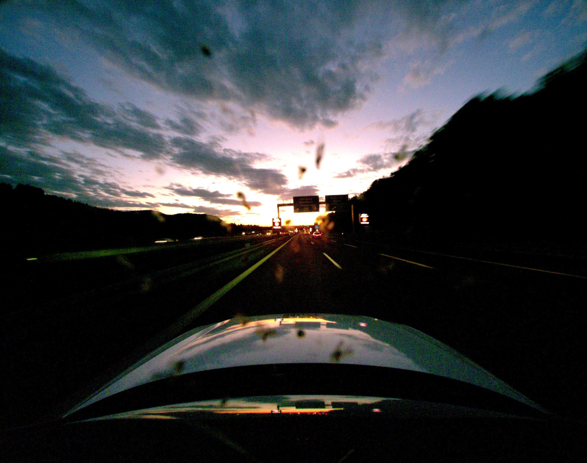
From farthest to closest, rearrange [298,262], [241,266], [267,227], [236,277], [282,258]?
1. [267,227]
2. [282,258]
3. [298,262]
4. [241,266]
5. [236,277]

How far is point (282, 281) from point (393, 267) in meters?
4.96

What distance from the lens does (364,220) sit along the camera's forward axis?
140 ft

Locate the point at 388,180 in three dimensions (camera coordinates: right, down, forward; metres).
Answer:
(17.48, -9.40, 42.08)

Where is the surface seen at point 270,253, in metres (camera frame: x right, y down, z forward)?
(-2.01, 1.67, 16.11)

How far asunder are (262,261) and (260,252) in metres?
3.35

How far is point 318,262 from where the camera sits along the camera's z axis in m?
10.8

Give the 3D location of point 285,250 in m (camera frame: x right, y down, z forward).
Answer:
(-1.00, 1.67, 18.43)

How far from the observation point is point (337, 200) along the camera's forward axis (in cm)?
4654

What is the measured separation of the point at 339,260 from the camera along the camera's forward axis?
11.5 metres

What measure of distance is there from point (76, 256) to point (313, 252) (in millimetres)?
19889

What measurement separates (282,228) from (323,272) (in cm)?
3514

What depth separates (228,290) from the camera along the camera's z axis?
5.90m

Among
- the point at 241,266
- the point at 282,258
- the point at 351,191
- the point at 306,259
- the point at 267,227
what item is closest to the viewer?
the point at 241,266

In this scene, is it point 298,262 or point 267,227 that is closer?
point 298,262

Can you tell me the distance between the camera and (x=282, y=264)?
33.7ft

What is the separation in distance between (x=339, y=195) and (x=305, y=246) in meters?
26.4

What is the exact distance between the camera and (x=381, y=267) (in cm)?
903

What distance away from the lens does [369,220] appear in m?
42.3

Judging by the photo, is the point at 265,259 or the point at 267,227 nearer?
the point at 265,259

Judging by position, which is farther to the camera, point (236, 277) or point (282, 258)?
point (282, 258)

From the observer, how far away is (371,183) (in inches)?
2076

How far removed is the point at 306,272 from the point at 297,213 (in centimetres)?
3880
